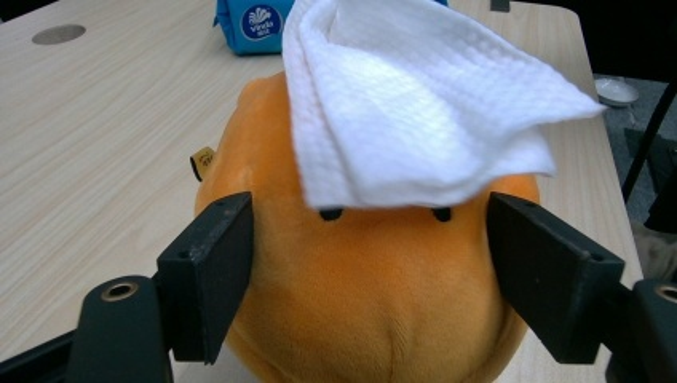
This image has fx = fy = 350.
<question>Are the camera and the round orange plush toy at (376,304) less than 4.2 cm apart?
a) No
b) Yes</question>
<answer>a</answer>
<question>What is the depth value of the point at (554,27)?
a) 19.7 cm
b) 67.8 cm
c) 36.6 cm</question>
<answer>c</answer>
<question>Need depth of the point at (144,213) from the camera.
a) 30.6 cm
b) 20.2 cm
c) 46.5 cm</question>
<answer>b</answer>
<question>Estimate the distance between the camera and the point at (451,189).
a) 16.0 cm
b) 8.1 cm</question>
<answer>b</answer>
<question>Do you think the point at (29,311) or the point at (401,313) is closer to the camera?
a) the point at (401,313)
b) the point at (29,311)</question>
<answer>a</answer>
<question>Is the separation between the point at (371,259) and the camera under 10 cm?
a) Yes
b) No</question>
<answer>a</answer>
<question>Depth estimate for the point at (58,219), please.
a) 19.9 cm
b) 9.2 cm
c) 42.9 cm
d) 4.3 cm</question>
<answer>a</answer>
